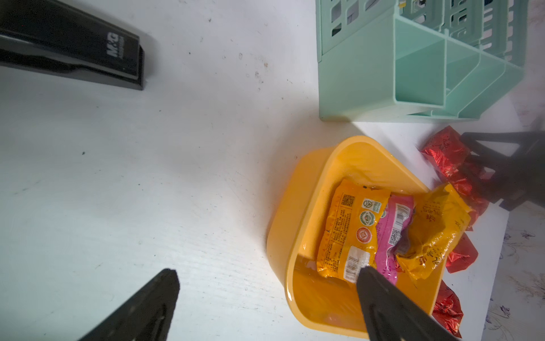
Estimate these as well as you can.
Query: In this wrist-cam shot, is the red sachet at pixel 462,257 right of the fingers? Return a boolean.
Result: true
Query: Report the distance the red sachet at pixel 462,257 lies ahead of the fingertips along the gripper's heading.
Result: approximately 6.9 inches
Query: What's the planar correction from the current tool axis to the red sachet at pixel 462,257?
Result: 13.7 inches to the right and 7.9 inches down
